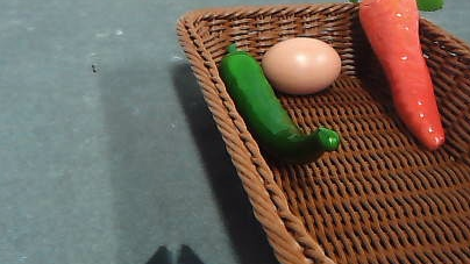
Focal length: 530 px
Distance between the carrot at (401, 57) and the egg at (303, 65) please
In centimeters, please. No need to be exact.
7 centimeters

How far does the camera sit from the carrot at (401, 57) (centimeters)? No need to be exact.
38 centimeters

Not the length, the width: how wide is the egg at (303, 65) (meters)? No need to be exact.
0.06 meters

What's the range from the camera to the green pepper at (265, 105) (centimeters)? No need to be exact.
34 centimeters

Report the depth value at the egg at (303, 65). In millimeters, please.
387 millimeters

